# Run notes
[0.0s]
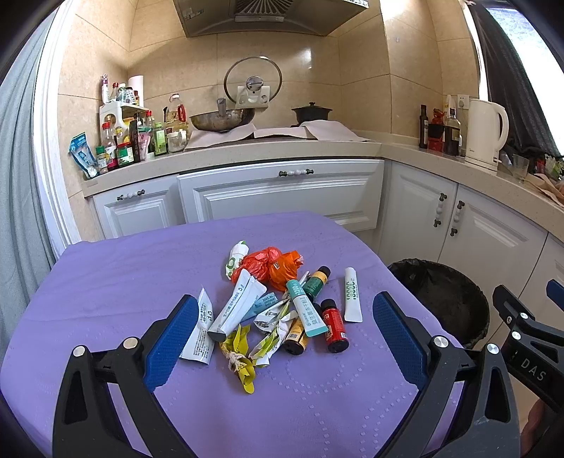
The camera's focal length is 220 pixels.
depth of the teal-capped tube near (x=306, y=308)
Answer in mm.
234
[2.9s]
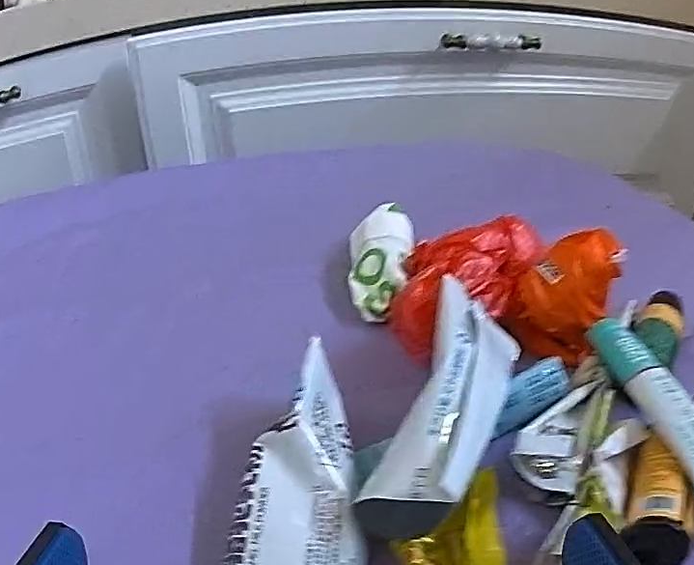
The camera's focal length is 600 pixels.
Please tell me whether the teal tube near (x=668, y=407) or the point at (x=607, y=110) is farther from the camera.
point at (x=607, y=110)
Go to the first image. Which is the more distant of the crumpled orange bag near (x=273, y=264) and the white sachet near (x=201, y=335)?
crumpled orange bag
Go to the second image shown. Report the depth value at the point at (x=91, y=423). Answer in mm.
221
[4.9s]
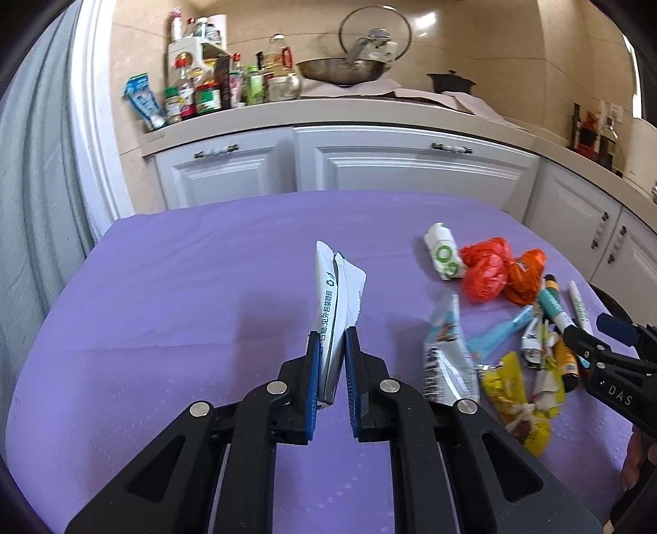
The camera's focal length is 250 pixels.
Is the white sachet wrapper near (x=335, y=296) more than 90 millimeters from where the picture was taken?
Yes.
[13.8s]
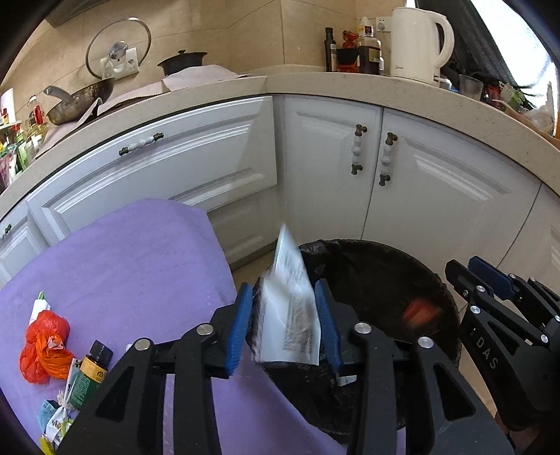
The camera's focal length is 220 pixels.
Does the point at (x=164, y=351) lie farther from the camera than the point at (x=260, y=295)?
No.
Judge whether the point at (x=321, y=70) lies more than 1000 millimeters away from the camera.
No.
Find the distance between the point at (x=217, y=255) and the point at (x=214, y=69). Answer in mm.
711
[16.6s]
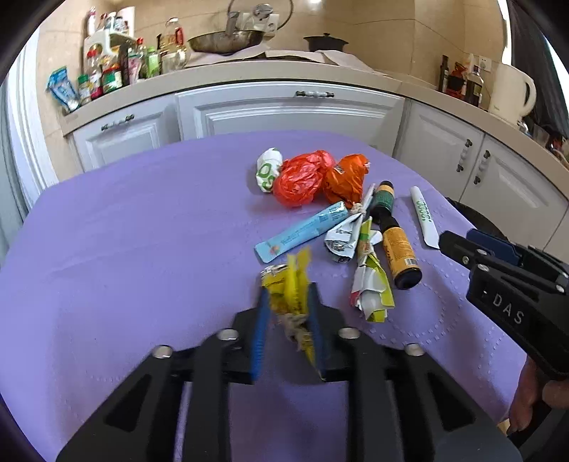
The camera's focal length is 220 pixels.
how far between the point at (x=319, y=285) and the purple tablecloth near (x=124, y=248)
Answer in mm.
187
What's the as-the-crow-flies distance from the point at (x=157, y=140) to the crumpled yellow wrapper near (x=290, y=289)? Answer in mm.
641
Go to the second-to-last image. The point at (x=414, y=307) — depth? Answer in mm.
271
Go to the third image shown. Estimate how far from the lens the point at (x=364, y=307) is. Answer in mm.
213
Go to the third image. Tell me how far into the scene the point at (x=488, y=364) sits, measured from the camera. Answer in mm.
152
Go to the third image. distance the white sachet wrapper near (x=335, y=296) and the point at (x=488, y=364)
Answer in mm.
129
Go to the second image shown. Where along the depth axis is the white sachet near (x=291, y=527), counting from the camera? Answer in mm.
155
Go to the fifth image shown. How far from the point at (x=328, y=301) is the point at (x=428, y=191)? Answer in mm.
241
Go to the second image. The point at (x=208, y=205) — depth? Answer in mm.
399
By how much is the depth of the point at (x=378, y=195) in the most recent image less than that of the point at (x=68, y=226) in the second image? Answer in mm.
176
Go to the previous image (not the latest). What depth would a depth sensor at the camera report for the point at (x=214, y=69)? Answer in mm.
580
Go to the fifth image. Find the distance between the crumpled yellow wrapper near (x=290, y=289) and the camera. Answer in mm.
124
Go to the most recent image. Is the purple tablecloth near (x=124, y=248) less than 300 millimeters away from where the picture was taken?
Yes.
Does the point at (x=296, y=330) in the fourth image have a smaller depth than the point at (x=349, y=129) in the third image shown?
Yes.
